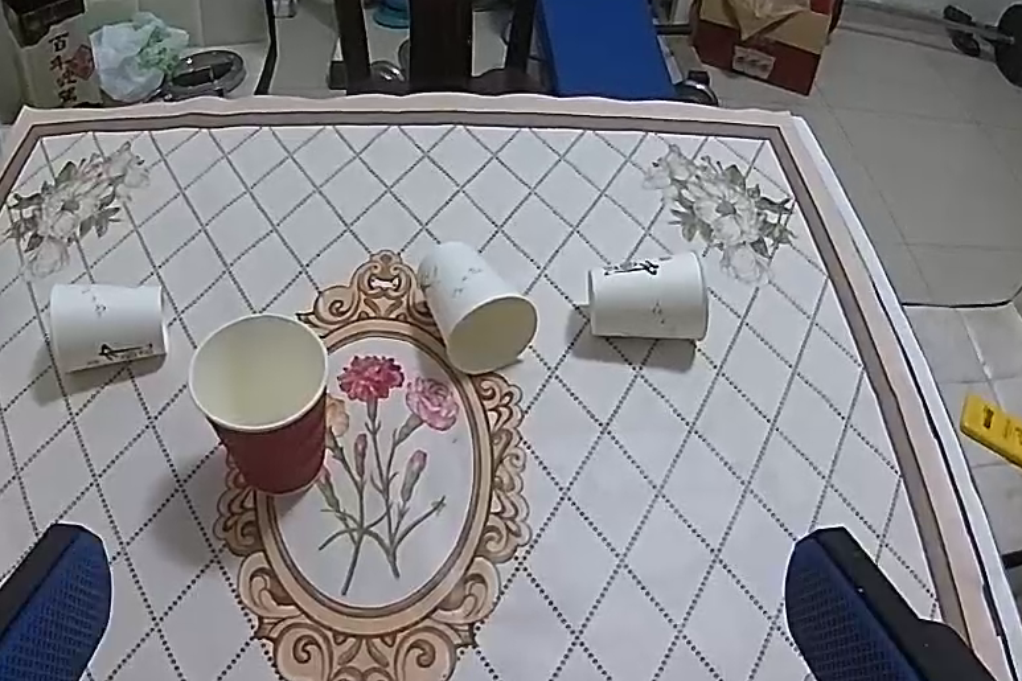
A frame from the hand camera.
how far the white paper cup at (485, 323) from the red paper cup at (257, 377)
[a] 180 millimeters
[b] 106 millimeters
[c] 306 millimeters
[a]
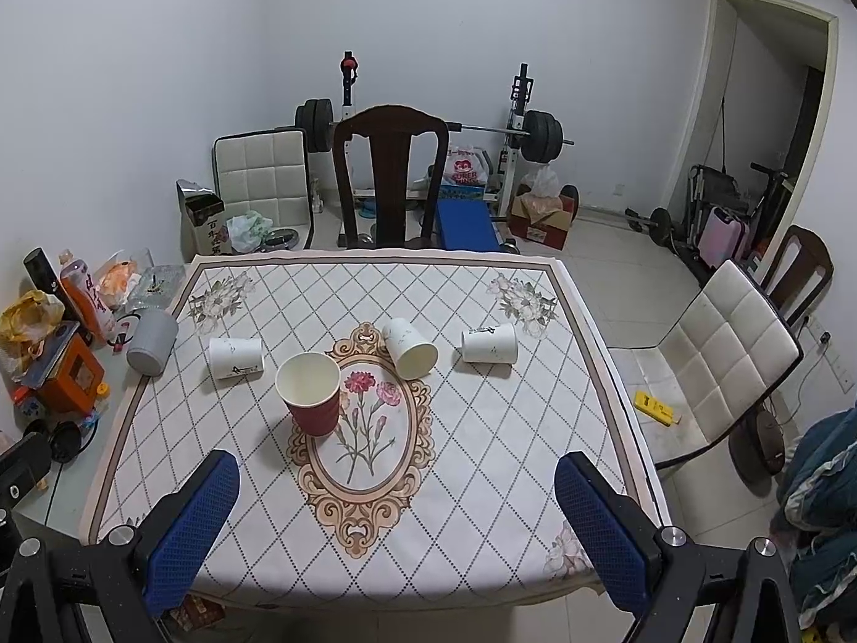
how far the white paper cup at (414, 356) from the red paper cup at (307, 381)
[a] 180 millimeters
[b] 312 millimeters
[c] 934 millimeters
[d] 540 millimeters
[a]
